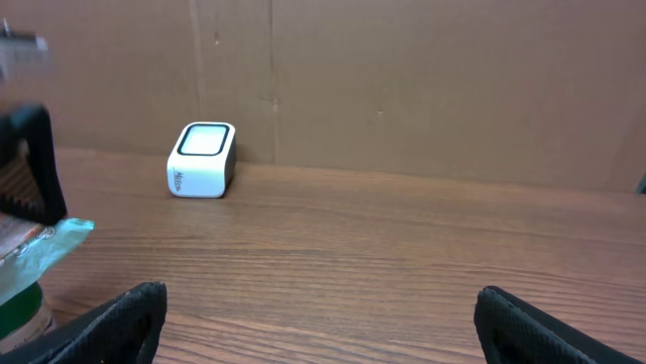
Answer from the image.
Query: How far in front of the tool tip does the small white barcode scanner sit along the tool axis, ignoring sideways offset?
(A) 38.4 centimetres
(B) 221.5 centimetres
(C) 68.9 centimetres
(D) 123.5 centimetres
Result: (A) 38.4 centimetres
